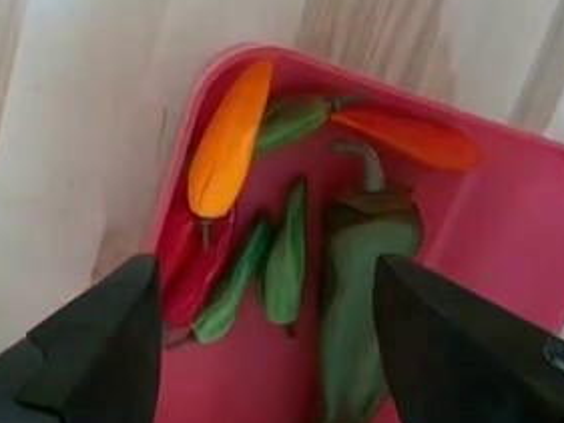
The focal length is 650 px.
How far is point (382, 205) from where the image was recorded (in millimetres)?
218

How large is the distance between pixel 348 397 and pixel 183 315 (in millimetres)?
65

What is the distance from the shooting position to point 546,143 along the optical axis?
0.623 feet

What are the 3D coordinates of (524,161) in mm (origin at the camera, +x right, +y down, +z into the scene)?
(79, -17, 222)

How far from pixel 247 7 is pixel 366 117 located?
0.056 metres

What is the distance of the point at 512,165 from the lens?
229 millimetres

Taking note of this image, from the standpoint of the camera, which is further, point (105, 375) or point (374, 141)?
point (374, 141)

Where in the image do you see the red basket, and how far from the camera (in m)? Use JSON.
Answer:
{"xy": [524, 237], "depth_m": 0.221}

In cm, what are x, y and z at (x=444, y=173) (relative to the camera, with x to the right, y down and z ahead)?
(5.9, -1.4, 24.9)

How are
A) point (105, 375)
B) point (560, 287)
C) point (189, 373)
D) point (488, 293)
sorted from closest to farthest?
point (105, 375) → point (560, 287) → point (488, 293) → point (189, 373)

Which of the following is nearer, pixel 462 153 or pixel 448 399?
pixel 448 399

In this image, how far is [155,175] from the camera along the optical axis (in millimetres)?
230

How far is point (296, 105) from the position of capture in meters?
0.221

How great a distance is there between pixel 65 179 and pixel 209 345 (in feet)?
0.283

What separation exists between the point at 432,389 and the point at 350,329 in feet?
0.461

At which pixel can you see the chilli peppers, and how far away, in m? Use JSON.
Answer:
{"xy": [227, 141], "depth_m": 0.205}

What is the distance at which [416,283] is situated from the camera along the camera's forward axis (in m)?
0.096

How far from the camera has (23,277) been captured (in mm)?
233

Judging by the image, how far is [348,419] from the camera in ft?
0.803
